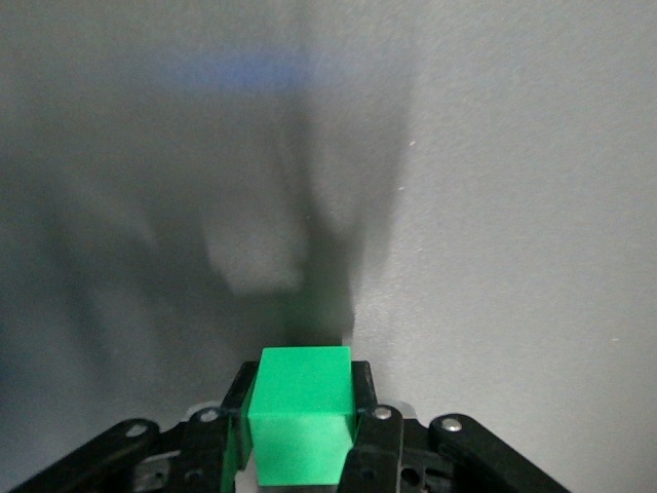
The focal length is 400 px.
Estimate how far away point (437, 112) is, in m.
0.13
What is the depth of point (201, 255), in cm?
14.4
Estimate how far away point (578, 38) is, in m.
0.12
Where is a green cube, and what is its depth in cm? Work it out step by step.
Position in the image: (302, 413)
Endpoints: (248, 417), (354, 415)
Apparent size = √((354 - 248)² + (417 - 415)²) = 106 px
Real size ≈ 3.4 cm
Distance from the camera = focal length · real size / apparent size = 400 · 3.4 / 106 = 12.8 cm
